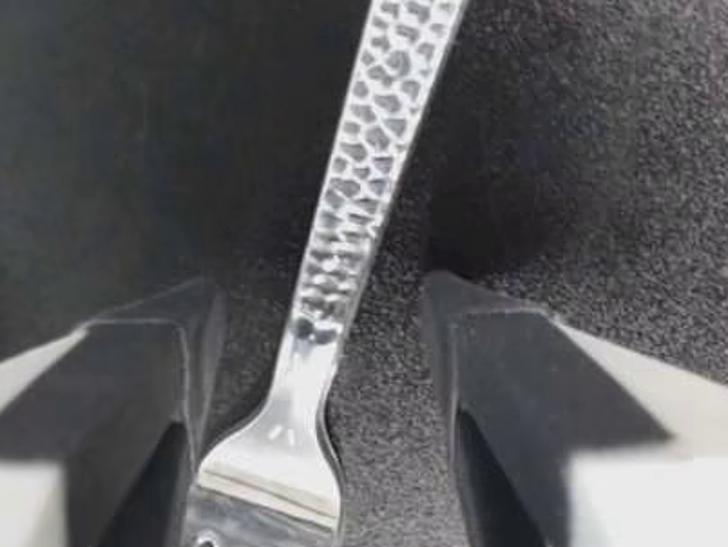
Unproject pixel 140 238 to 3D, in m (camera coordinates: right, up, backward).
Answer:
(-0.033, 0.005, -0.171)

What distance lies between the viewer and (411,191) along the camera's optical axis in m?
0.163

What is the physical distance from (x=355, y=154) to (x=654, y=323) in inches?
1.89

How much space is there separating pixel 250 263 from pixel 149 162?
0.069 ft

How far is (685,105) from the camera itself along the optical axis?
0.154 meters

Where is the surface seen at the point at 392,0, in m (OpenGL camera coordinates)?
(0.004, 0.037, -0.155)

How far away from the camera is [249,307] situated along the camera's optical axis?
172 millimetres

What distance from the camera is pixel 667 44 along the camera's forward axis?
0.152 meters

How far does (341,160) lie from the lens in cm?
16.2

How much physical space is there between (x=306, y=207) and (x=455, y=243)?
2.2 centimetres

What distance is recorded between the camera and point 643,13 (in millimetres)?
152

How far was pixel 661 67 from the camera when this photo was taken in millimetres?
153

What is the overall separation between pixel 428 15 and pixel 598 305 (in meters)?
0.047

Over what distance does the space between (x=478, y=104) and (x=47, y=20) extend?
6.2cm

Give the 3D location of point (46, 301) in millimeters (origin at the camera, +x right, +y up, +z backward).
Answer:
(-49, -4, -176)

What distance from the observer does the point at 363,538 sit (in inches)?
7.13

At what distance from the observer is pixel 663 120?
15.5 cm
